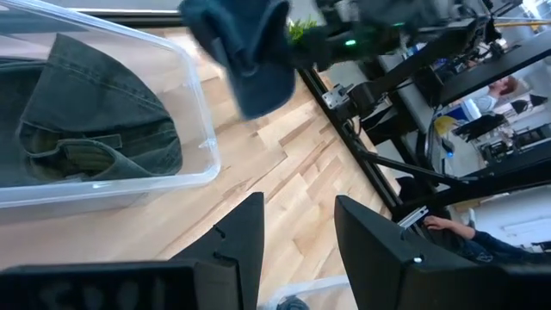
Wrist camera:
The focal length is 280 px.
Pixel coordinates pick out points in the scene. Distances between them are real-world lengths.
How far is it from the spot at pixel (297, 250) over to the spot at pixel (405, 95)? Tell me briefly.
About 89.2 centimetres.
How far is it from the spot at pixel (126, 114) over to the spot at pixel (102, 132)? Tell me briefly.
About 3.2 centimetres.
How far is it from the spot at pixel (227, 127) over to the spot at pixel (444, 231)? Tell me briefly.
About 76.1 centimetres.
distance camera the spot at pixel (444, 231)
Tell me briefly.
I'd estimate 86.9 centimetres.
